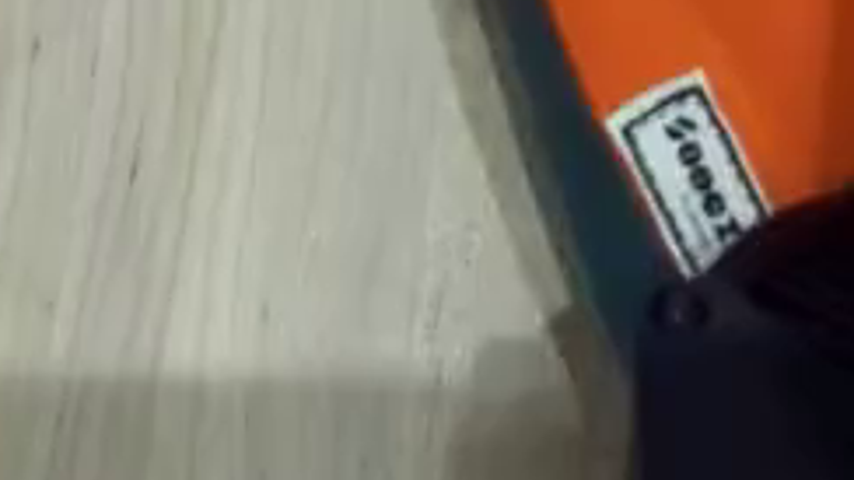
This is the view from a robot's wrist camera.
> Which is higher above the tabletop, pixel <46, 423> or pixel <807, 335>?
pixel <807, 335>
